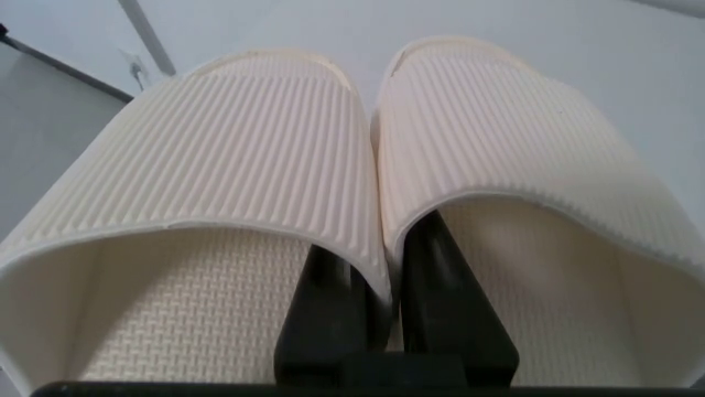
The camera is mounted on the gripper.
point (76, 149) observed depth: 51.7 inches
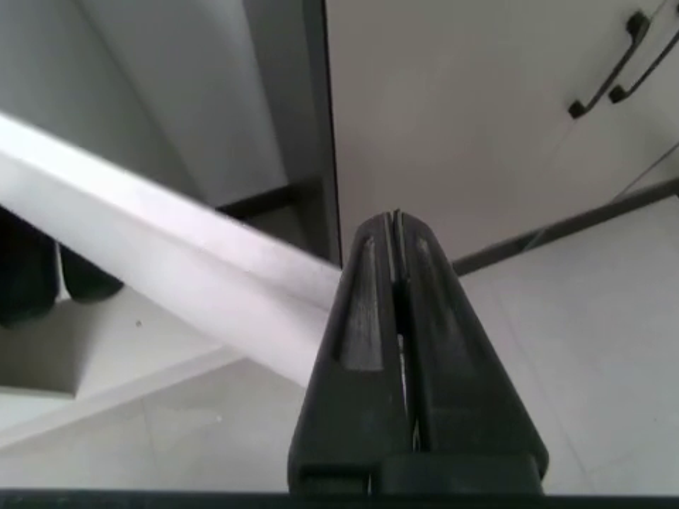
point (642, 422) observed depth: 35.7 inches
